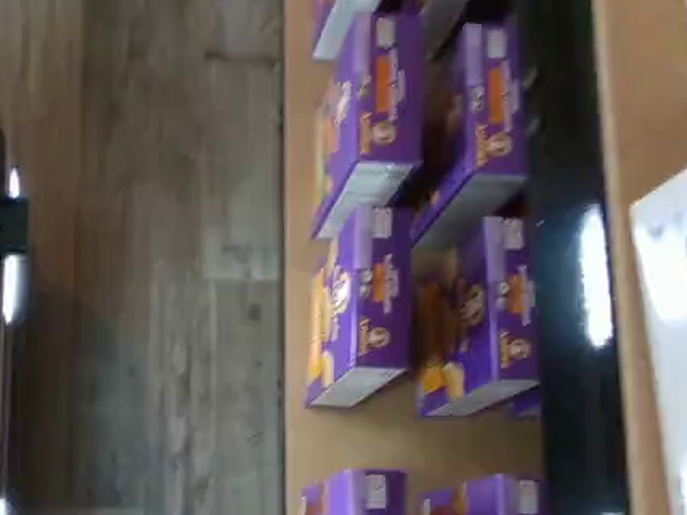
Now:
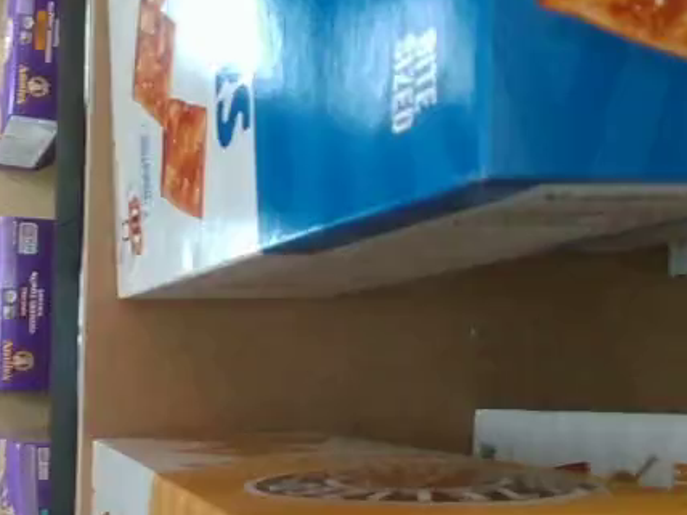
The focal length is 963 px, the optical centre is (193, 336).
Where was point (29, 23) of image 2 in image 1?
[367, 277]
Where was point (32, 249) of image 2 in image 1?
[382, 503]
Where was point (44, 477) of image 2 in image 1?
out of view
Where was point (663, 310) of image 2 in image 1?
out of view
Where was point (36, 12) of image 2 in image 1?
[373, 266]
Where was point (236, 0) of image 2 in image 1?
out of view
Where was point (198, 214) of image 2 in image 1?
out of view
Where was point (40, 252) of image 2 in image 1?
[389, 506]
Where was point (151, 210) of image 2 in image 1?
out of view
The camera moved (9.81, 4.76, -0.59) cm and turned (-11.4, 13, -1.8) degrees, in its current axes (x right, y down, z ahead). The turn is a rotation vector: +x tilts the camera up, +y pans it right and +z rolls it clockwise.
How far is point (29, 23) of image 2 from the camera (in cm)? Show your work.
In image 1: (367, 277)
Lens distortion: small
Without the rotation = (367, 277) rotated by (11.4, -13, 1.8) degrees = (153, 84)
Disparity in x = 153 - 29 = 124 px
Pixels from centre = 153 - 193 = -40 px
Depth = (focal length × move right - pixels from centre × move ahead) / disparity = (963 × 9.81 - (-40) × (-0.59)) / 124 = (9447.03 - 23.6) / 124 = 9423.43 / 124 = 76.0 cm
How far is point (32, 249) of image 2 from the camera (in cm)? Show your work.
In image 1: (382, 503)
Lens distortion: small
Without the rotation = (382, 503) rotated by (11.4, -13, 1.8) degrees = (157, 310)
Disparity in x = 157 - 32 = 125 px
Pixels from centre = 157 - 193 = -36 px
Depth = (focal length × move right - pixels from centre × move ahead) / disparity = (963 × 9.81 - (-36) × (-0.59)) / 125 = (9447.03 - 21.24) / 125 = 9425.79 / 125 = 75.4 cm
